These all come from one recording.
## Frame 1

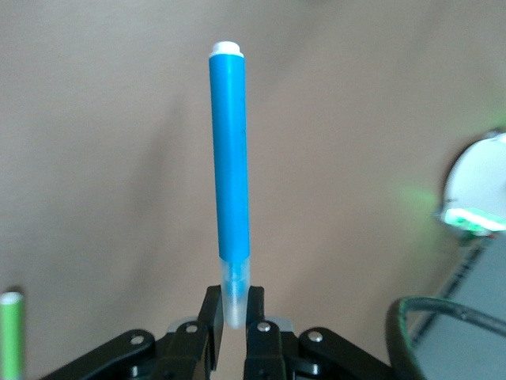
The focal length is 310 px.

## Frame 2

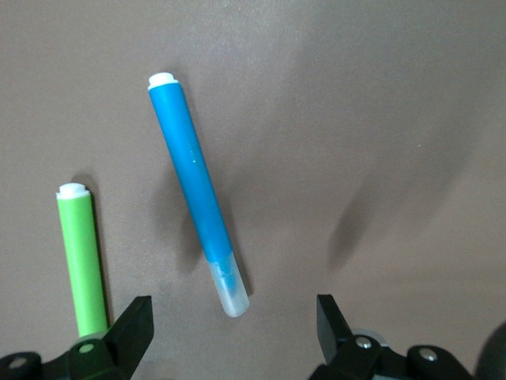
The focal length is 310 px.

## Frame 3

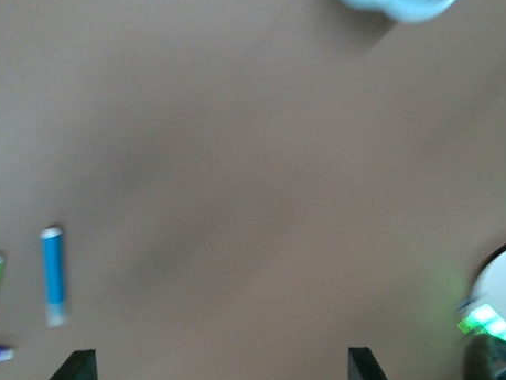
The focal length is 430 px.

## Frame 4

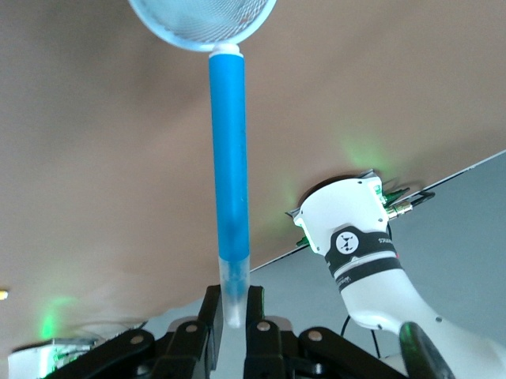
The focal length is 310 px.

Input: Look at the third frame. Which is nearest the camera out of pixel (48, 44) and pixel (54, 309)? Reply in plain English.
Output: Pretty sure it's pixel (48, 44).
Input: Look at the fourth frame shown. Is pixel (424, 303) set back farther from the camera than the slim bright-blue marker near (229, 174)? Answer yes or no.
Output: Yes
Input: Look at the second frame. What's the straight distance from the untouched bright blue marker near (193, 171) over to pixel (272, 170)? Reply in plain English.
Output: Around 4.2 cm, point to point.
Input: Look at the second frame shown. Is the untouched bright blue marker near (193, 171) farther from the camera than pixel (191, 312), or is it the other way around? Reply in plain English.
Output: It would be pixel (191, 312).
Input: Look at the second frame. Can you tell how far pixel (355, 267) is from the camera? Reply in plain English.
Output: That's 17.7 cm.
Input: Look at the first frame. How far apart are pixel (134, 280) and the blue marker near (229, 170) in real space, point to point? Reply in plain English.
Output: 28.6 cm or so.
